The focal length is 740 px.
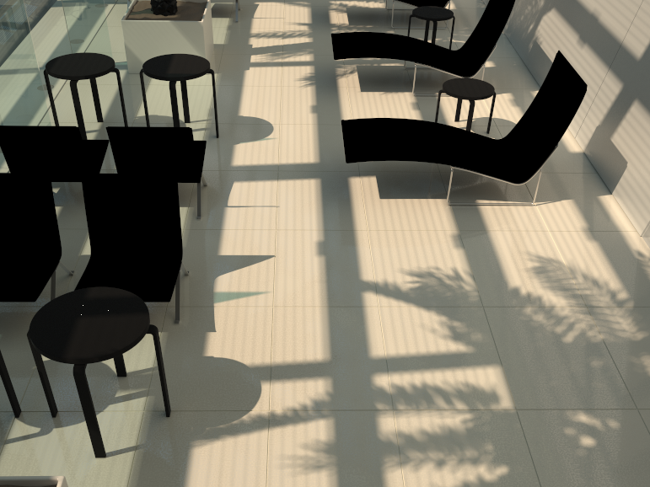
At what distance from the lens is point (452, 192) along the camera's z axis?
732 cm

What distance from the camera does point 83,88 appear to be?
9.33 m

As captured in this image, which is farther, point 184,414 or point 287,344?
point 287,344

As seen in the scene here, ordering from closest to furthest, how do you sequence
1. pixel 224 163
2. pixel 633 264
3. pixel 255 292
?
pixel 255 292 < pixel 633 264 < pixel 224 163

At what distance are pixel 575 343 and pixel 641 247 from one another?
1635 mm

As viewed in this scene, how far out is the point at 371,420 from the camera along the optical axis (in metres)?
4.68

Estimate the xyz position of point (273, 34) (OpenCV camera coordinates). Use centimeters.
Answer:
(-75, -300, 1122)

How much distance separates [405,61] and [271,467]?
22.8 feet

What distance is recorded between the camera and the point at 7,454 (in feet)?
14.3

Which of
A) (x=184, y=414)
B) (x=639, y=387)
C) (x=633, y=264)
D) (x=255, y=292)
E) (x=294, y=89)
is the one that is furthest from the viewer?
(x=294, y=89)

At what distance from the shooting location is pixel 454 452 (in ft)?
14.6

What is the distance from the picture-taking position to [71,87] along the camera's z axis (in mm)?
7514

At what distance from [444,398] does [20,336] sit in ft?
10.1

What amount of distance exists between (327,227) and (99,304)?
2.74m

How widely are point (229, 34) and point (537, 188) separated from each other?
585cm

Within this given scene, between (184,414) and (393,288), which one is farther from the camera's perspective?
(393,288)

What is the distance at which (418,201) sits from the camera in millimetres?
7145

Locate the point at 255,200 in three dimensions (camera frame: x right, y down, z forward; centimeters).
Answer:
(-66, -40, 710)

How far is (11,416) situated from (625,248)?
5150mm

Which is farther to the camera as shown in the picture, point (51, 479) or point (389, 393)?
point (389, 393)

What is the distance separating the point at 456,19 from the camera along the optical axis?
39.4 ft

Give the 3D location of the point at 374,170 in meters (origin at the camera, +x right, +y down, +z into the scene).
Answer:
(0.51, -0.73, 7.67)

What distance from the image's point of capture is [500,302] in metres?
5.82
